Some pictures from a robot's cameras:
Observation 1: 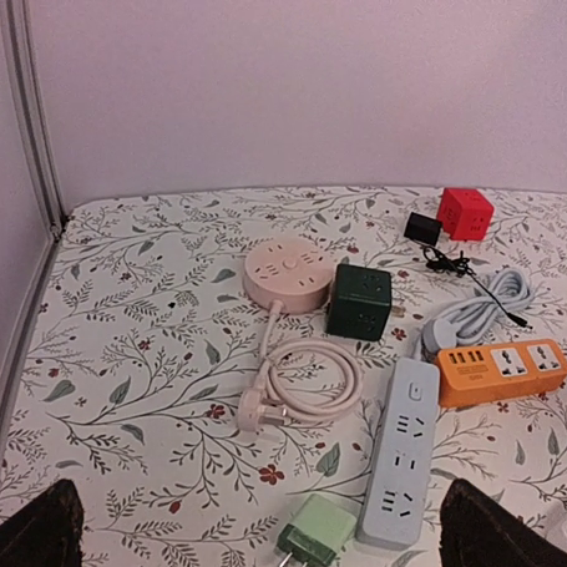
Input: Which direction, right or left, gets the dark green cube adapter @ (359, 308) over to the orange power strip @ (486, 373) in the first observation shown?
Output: right
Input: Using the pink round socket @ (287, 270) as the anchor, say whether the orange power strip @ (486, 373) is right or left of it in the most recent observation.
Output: right
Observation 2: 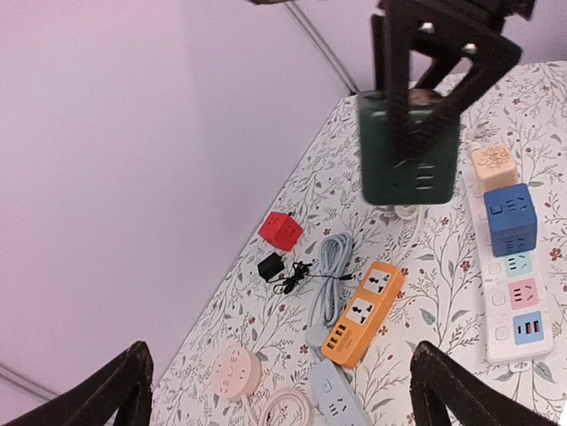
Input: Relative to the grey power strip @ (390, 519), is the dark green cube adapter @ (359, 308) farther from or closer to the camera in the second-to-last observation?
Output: farther
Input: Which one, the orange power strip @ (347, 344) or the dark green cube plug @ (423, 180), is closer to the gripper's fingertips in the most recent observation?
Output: the dark green cube plug
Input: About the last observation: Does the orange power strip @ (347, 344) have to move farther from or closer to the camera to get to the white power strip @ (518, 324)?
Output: closer
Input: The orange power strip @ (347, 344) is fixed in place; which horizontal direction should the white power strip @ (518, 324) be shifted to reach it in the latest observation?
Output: left
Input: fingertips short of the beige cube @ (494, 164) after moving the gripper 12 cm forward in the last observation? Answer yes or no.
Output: yes
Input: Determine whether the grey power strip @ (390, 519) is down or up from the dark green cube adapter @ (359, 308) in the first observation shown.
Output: down
